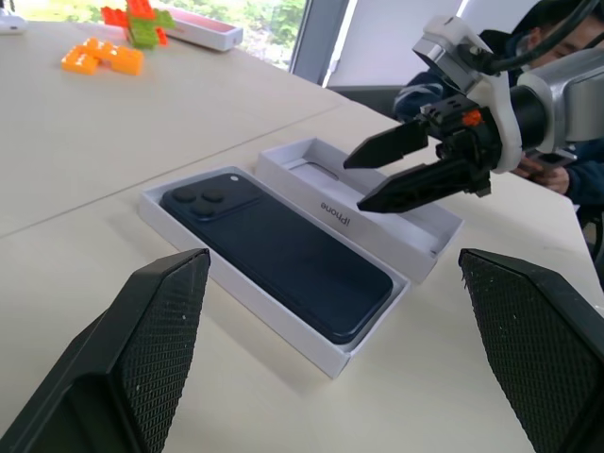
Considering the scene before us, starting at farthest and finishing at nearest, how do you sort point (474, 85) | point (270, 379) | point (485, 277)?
point (474, 85) > point (270, 379) > point (485, 277)

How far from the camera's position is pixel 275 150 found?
0.366 metres

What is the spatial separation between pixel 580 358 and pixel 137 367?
74mm

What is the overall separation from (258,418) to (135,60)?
0.440 meters

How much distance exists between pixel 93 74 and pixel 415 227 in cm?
40.2

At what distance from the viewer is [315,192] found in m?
0.327

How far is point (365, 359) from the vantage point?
0.725 feet

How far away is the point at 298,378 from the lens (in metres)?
0.198

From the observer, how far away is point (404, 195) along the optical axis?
260mm

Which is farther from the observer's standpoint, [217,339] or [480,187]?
[480,187]

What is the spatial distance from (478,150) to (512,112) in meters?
0.030

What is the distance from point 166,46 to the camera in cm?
60.7

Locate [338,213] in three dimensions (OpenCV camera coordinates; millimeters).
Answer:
(32, -12, 323)

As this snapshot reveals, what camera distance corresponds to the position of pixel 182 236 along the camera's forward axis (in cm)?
23.8

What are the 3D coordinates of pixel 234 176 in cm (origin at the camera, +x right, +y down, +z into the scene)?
(-5.5, -4.2, 30.7)

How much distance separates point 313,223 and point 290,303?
0.288 feet

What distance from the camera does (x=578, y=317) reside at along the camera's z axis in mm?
64

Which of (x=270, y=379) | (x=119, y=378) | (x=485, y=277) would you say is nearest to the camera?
(x=119, y=378)

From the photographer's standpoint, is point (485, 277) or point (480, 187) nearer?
point (485, 277)

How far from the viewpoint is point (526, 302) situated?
7.5 centimetres

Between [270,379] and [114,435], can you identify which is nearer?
[114,435]

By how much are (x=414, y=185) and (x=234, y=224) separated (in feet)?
0.412

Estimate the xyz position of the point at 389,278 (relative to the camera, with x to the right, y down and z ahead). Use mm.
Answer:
(61, 36, 257)
